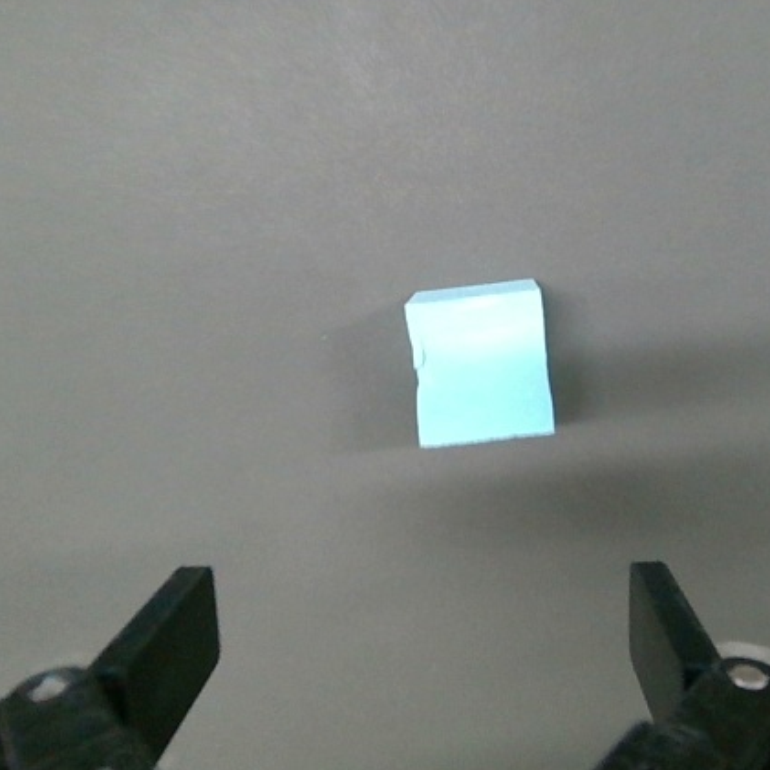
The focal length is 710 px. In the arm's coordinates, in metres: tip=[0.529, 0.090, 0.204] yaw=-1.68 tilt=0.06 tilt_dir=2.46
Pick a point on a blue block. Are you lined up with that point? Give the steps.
Blue block: pixel (480, 368)
Spot straight below the gripper: (462, 412)
Error right in the image ~ 0.011 m
Error up in the image ~ 0.034 m
Image right, in the arm's axes = (cos(yaw), sin(yaw)) = (cos(-1.68), sin(-1.68)) = (-0.109, -0.994)
Image up, in the arm's axes = (-sin(yaw), cos(yaw)) = (0.994, -0.109)
Move = error right * image right + error up * image up = 0.011 * (-0.109, -0.994) + 0.034 * (0.994, -0.109) = (0.033, -0.015) m
Target = tip + move = (0.529, 0.090) + (0.033, -0.015) = (0.562, 0.075) m
Length of the move = sqrt(0.033**2 + (-0.015)**2) = 0.036 m
Lined up (within 0.02 m)? 0.036 >= 0.02, so no
